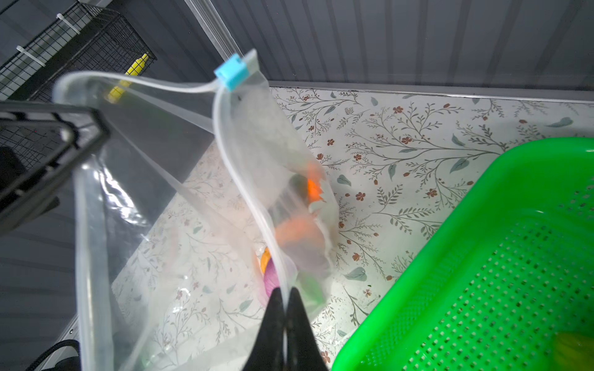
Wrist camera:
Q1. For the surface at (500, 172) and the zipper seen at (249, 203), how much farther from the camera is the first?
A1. 12.6 centimetres

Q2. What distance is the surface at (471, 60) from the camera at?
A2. 37.0 centimetres

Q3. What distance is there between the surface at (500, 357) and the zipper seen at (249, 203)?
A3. 32.7 centimetres

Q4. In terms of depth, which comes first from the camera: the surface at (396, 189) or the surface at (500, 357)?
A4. the surface at (500, 357)

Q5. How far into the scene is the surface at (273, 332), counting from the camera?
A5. 6.7 centimetres

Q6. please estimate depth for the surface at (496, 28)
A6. 31.9 centimetres

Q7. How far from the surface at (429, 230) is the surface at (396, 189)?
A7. 7.8 centimetres

